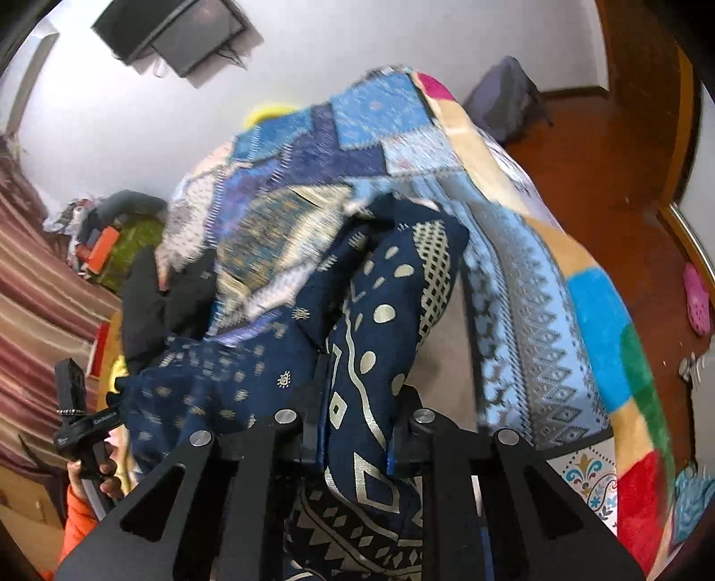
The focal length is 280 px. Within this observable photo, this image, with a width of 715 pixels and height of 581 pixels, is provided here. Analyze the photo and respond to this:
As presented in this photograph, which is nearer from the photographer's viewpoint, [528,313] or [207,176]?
[528,313]

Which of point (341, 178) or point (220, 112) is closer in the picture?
point (341, 178)

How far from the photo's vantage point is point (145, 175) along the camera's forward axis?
1.216 meters

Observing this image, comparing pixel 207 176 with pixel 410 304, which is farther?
pixel 207 176

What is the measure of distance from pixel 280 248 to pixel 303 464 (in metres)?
0.252

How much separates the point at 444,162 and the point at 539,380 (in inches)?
14.56

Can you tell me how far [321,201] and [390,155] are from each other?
0.191 metres

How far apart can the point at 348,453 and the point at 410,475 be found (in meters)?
0.019

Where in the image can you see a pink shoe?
(697, 299)

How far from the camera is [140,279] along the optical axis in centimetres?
46.3

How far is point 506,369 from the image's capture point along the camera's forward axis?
5.98 inches

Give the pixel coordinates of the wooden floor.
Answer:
(594, 148)

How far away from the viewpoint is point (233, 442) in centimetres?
6.7

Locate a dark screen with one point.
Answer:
(174, 31)

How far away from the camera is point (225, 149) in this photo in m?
0.624

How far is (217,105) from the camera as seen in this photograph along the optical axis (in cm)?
101.6

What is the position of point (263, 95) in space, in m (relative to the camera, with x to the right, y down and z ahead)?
(-0.409, -0.966, 1.030)

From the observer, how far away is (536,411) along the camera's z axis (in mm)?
127

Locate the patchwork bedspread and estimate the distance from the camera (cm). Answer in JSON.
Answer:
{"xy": [527, 277], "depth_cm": 17.5}

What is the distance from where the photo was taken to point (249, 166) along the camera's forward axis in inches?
22.03

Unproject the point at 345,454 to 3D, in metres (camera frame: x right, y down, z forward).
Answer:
(-0.001, 0.046, 0.071)
